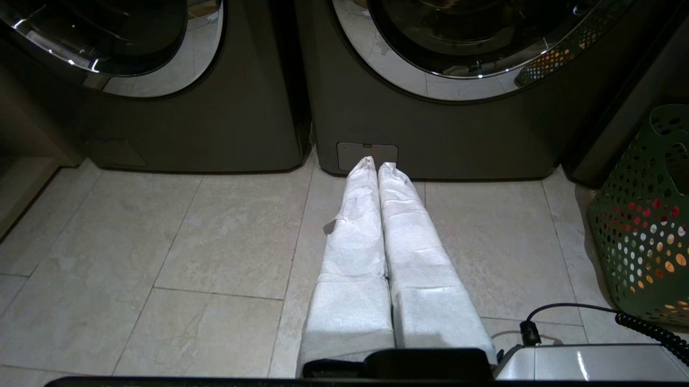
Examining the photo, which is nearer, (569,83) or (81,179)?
(569,83)

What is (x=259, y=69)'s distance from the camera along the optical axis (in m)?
0.773

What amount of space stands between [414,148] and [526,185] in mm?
359

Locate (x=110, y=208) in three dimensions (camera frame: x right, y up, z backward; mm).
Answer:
(-672, -45, -1004)

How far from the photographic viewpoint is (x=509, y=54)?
0.701 m

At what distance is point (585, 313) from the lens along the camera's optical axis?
0.766m

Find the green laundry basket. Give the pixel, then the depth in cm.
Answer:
(645,214), 67.2 cm

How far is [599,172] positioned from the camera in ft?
3.024

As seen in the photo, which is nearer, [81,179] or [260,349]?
[260,349]

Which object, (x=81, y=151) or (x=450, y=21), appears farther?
(x=81, y=151)

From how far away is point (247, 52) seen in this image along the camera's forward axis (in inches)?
29.22

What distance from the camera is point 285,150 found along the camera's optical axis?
0.980m

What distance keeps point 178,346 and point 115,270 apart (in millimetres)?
287

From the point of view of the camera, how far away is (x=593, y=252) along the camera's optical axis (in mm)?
851

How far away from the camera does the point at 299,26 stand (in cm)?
69.2

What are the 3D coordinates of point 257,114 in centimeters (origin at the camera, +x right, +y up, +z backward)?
(-21.5, 19.7, -87.2)

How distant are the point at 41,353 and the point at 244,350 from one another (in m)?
0.460

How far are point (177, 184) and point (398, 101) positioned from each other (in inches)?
27.31
